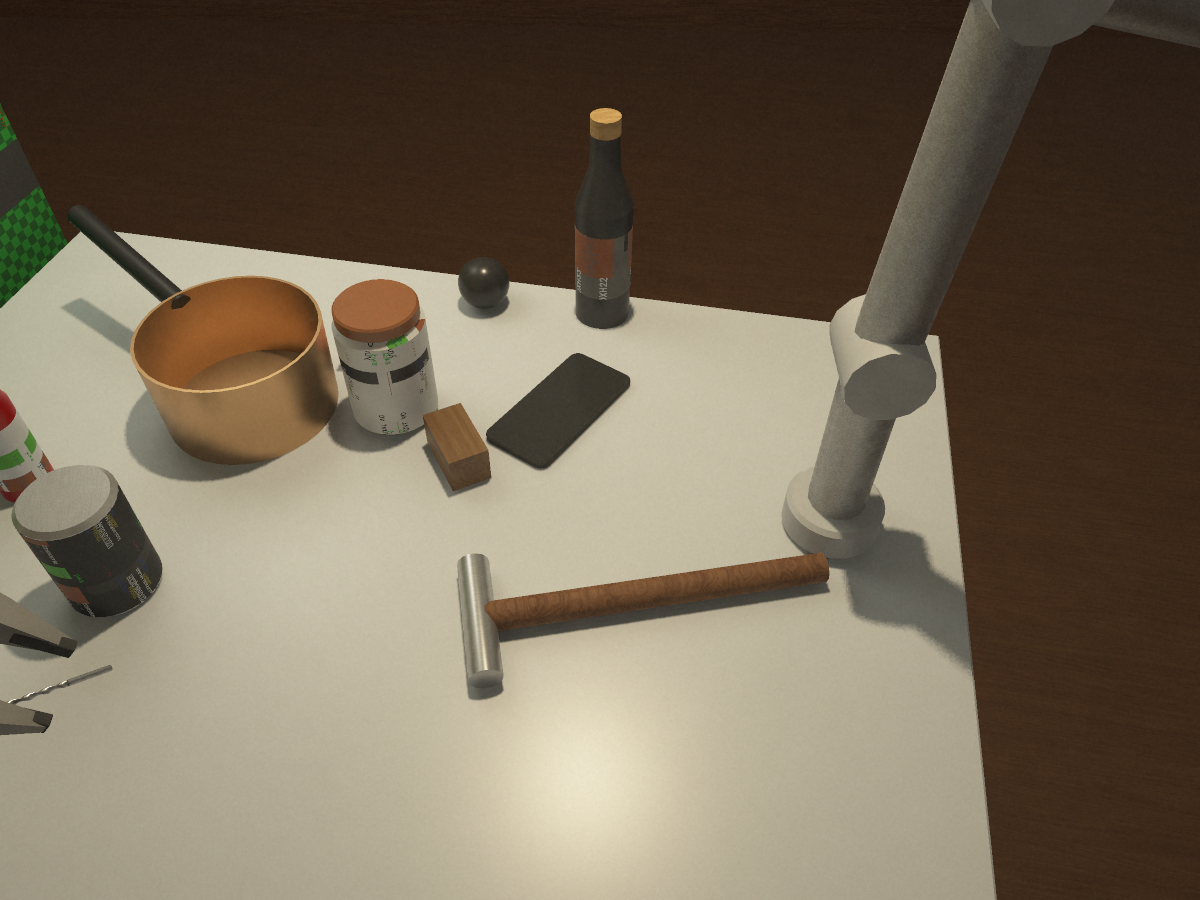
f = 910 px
The camera sees the block at pixel (457,446) at a depth of 32.5 inches.
In the comparison between the ball at pixel (483,282) and the hammer at pixel (605,600), the closer to the camera is the hammer.
The distance between the camera and the spot at (208,276) comes out to 41.7 inches.
Looking through the camera, the spot at (1057,736) is about 66.3 inches away.
